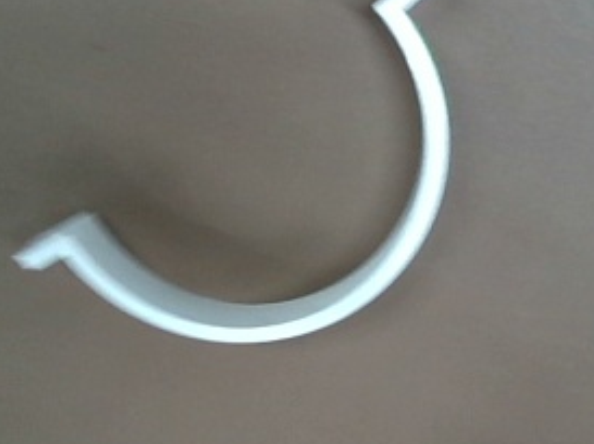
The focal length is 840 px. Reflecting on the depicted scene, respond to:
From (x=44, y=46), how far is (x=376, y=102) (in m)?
0.132

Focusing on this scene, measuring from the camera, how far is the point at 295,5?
321mm

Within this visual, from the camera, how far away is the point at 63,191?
0.350 meters

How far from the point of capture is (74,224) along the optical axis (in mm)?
339

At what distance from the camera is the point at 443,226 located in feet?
1.110

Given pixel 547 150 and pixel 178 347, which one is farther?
pixel 178 347

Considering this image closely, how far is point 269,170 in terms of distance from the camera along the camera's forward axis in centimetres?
33.9

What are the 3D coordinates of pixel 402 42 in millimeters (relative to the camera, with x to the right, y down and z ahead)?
(38, -65, 302)

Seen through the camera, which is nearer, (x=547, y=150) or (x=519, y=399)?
(x=547, y=150)

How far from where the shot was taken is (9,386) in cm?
37.5

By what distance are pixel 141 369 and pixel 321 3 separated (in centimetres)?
17.2

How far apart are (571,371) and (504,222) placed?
7.2 cm

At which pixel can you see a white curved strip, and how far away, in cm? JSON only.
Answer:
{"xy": [373, 273], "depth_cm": 33.2}

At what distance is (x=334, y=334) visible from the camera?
35.5cm

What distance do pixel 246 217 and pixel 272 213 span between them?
1.1 centimetres

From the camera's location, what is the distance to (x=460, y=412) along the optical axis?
0.359 m

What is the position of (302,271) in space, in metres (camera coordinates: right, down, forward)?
(0.003, 0.021, 0.349)
